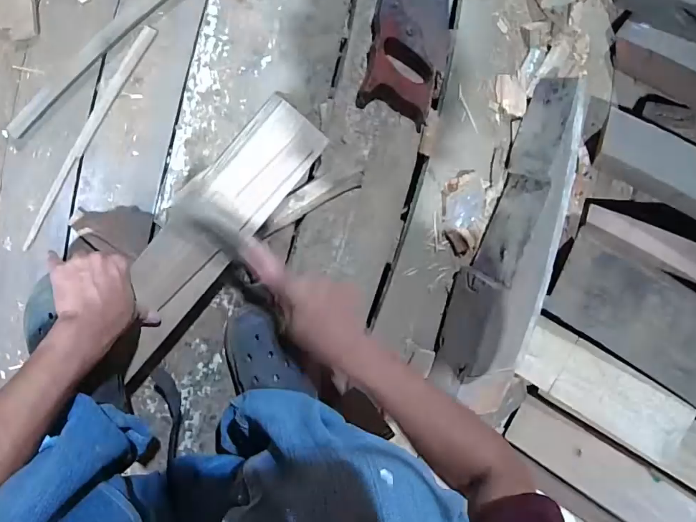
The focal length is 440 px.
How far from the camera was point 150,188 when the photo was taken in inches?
19.26

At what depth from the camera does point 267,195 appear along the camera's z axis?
0.490 metres

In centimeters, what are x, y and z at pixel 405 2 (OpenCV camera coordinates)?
(9.5, -33.1, 50.9)

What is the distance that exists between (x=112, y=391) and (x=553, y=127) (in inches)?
25.59

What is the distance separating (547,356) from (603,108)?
17.61 inches

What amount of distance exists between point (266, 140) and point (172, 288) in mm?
201

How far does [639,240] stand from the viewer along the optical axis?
585mm

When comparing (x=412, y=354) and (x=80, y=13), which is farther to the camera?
(x=412, y=354)

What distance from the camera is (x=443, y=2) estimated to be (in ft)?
1.753

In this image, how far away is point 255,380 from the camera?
0.535 metres

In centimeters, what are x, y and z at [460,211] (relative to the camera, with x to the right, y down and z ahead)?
(16.3, -6.7, 61.4)

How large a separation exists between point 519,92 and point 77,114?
61.4 centimetres

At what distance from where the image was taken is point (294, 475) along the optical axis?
0.734 ft

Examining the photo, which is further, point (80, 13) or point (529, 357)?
point (529, 357)

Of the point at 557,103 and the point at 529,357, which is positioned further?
the point at 529,357

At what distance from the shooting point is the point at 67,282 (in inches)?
14.02

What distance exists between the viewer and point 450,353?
64.3 centimetres

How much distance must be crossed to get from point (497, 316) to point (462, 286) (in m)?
0.070

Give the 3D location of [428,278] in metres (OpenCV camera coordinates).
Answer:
(0.122, 0.026, 0.655)

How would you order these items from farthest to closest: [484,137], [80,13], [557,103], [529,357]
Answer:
[529,357] → [484,137] → [557,103] → [80,13]

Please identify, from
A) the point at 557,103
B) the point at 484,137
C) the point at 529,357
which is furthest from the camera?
the point at 529,357

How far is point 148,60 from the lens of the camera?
44.4 cm

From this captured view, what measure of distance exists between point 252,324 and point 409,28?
17.00 inches
